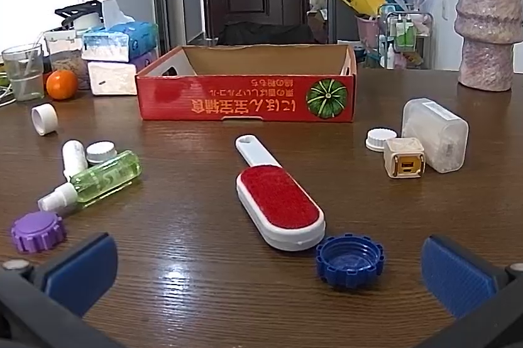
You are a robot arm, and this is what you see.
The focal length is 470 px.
Which is nearer to the camera, would you say: the red-and-white lint brush or the blue cap at (x=347, y=260)? Reply in plain English.
Of the red-and-white lint brush and the blue cap at (x=347, y=260), the shallower in depth is the blue cap.
Which is nearer to the camera, would you say: the purple cap at (x=37, y=231) or the small cube? Reply in plain English.
Of the purple cap at (x=37, y=231) and the small cube, the shallower in depth is the purple cap.
Which is nearer to the camera, would you say: the green spray bottle at (x=100, y=176) or the open red cardboard box? Reply in plain English.
Of the green spray bottle at (x=100, y=176) and the open red cardboard box, the shallower in depth is the green spray bottle.
Which is nearer to the camera, would you say: the white tape roll or the small white bottle at (x=73, y=157)? Reply in plain English.
Of the white tape roll and the small white bottle at (x=73, y=157), the shallower in depth is the small white bottle.
How far should the jaws open to grab the blue cap at (x=347, y=260)? Reply in plain English.
The span of the blue cap at (x=347, y=260) from edge to edge is 5.4 cm.
Q: distance between the open red cardboard box at (x=246, y=102) and the small cube at (x=403, y=159)? Reply in plain English.
In the real scene, the open red cardboard box and the small cube are separated by 26.6 cm, point to point.
